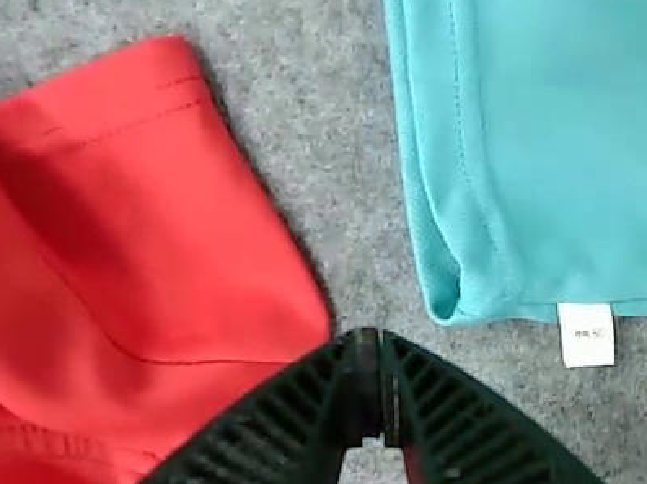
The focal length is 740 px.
With pixel x increasing to the right, is the image centre's x minus the crumpled red cotton shirt at (83, 271)'s x-coordinate negative or positive?
positive

After a horizontal flip of this frame, like a selfie preview, where would the crumpled red cotton shirt at (83, 271) appear: left or right?
right

